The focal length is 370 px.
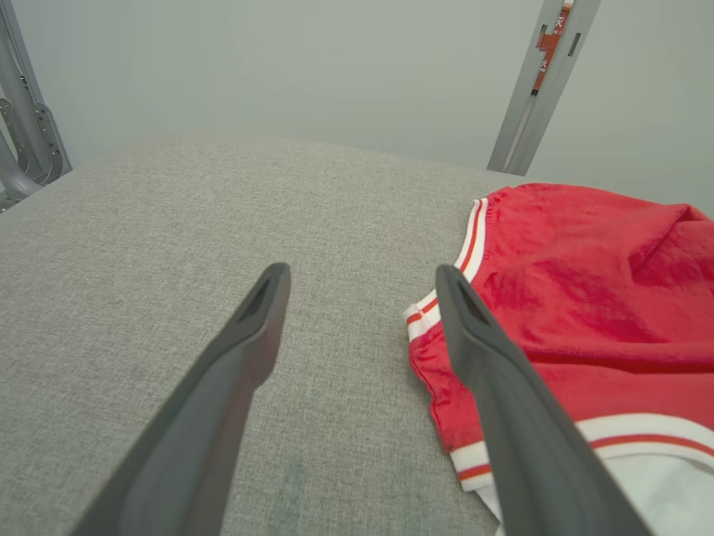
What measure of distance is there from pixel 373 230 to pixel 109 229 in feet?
0.638

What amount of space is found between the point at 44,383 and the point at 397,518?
6.88 inches

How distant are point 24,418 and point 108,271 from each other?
0.315 ft

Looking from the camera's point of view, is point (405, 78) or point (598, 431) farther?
point (405, 78)

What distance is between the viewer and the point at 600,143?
65.1 cm

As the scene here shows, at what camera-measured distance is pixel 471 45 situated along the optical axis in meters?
0.589

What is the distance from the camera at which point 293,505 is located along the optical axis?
0.482ft

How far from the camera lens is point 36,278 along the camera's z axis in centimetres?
21.7

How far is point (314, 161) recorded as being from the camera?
0.376 meters

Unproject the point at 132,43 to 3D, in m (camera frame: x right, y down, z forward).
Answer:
(-0.428, -0.427, 0.651)

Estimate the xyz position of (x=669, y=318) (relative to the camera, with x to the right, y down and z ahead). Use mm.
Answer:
(174, 28, 200)

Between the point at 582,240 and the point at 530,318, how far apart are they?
6.6cm

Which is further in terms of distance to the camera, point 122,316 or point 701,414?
point 122,316

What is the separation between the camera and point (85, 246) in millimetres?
241

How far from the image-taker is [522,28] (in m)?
0.565

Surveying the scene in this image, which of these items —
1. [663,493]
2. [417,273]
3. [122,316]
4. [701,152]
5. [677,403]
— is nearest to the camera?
[663,493]

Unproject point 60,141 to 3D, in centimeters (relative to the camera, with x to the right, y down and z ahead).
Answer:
(-68.8, -29.4, 79.7)

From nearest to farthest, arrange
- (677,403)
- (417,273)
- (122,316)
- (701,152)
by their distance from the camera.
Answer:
(677,403) < (122,316) < (417,273) < (701,152)

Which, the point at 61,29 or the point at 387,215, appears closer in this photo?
the point at 387,215

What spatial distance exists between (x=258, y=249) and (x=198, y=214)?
0.067 m

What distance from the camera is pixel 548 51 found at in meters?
0.581

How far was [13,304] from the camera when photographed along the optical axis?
0.657 feet

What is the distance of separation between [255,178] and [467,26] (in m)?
0.482
